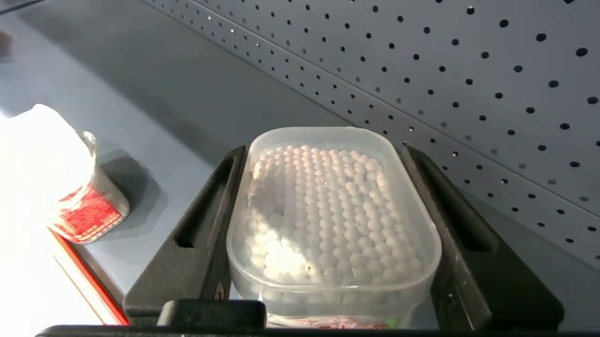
what is distance of the surface at (x=25, y=301) to the camera
Report lengths in centimeters.
=> About 26.5 cm from the camera.
Is it the surface at (x=449, y=24) or the tub at (x=327, y=233) that's farther from the camera?
=> It would be the surface at (x=449, y=24).
Find the distance between the tub at (x=327, y=233) and the surface at (x=505, y=212). Report lengths in centimeters.
=> Straight line: 29.3 cm.
Tell me how far into the scene the surface at (x=505, y=212) sits, measured from the camera. Report lengths in centimeters.
=> Approximately 31.4 cm.
For the log: distance between the surface at (x=449, y=24) and the surface at (x=473, y=21)? Report lengths in centimeters.
=> About 1.9 cm, straight-line.
Please report the distance between the lens and the surface at (x=473, y=21). Report lengths in centimeters.
=> Around 24.3 cm.
How much distance separates the camera from the surface at (x=435, y=71)? Report lengths in centimeters.
=> Approximately 28.4 cm.
